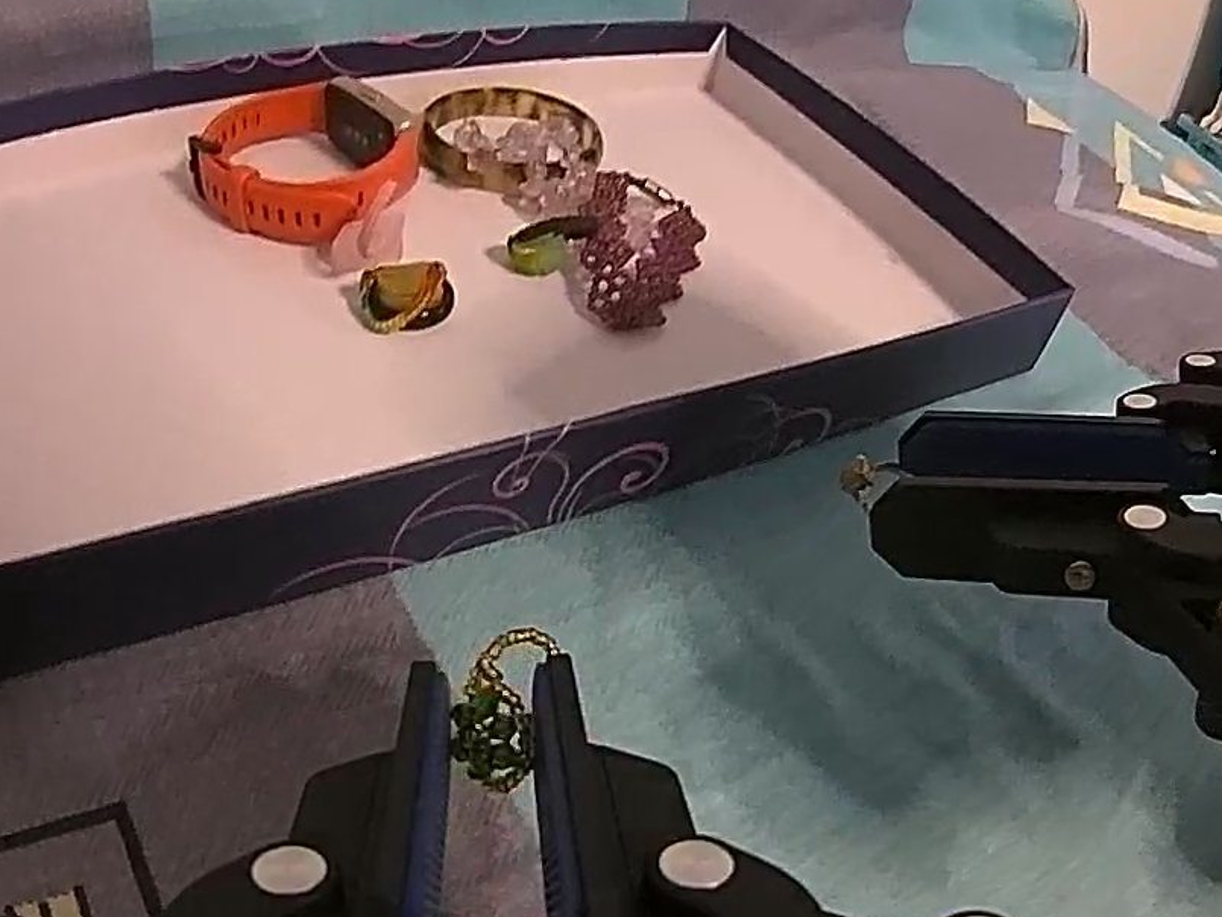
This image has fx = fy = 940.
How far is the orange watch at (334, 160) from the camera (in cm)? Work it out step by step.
Physical span ≈ 6.6 cm
Opposite edges: (194, 188), (418, 144)
Apparent span = sqrt((418 - 194)^2 + (188 - 144)^2) = 228 px
Distance from the camera = focal length * physical span / apparent span = 940 * 6.6 / 228 = 27.2 cm
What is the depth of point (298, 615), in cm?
17.5
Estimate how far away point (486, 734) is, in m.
0.127
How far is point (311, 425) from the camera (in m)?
0.208
